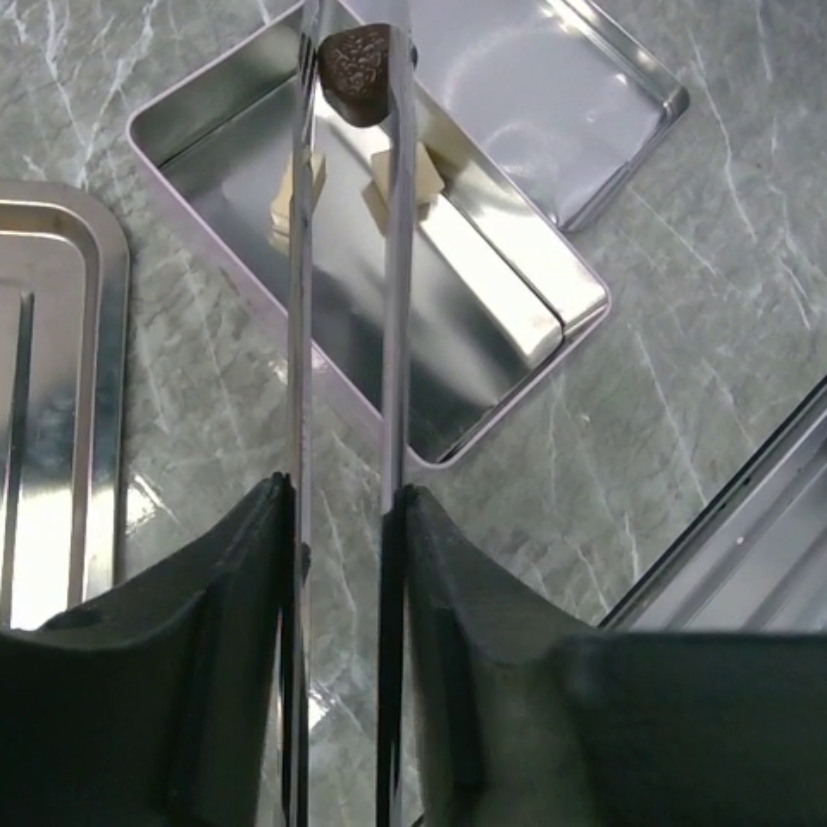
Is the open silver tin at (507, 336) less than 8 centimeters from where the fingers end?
no

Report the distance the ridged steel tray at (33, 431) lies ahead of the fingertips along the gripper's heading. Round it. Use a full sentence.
To be level with the ridged steel tray at (33, 431), the gripper must still advance 9 centimeters.

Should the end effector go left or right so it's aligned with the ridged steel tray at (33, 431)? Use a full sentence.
With respect to the fingers, the ridged steel tray at (33, 431) is located on the left.

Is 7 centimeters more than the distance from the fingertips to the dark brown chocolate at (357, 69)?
no

